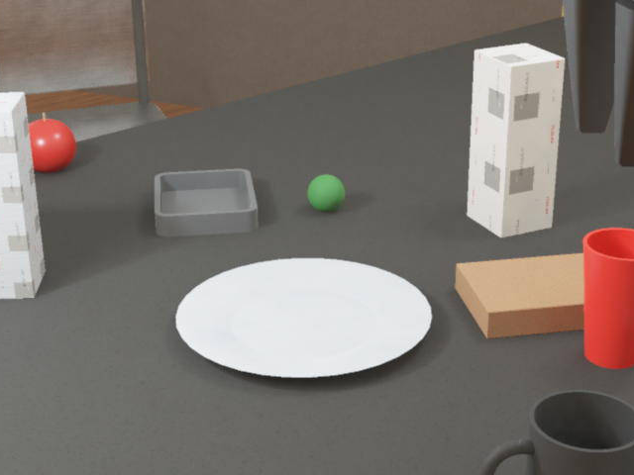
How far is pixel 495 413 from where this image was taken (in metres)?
0.951

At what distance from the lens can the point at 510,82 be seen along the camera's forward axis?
3.942ft

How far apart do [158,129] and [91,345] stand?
24.35 inches

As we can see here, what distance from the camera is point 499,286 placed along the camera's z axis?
110.1 centimetres

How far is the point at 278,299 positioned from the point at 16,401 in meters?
0.277

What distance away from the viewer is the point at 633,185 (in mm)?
1414

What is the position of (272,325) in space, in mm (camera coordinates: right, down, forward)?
(-41, 82, 1086)

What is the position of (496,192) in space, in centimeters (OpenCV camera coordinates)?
(19.5, -4.9, 126.4)

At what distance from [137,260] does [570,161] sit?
589 mm

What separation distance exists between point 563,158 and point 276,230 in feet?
1.396

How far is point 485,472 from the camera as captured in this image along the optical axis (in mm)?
779

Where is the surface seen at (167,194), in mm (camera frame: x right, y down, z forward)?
(-178, -51, 1393)

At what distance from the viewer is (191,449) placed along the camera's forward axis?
90.8 cm

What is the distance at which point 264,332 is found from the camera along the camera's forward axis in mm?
1072

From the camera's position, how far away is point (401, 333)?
1051mm

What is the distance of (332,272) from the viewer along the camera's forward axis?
1171 mm
